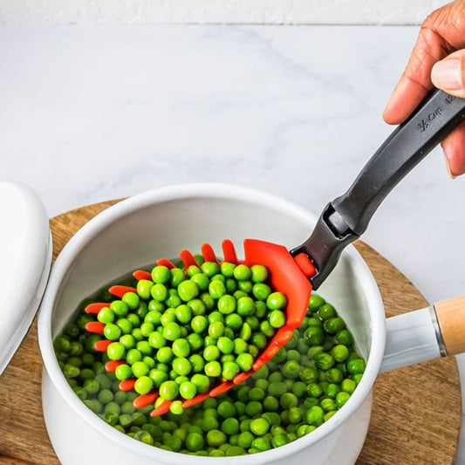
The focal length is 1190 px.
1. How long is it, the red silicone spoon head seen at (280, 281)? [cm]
11.3
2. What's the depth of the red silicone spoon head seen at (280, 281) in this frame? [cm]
61.2
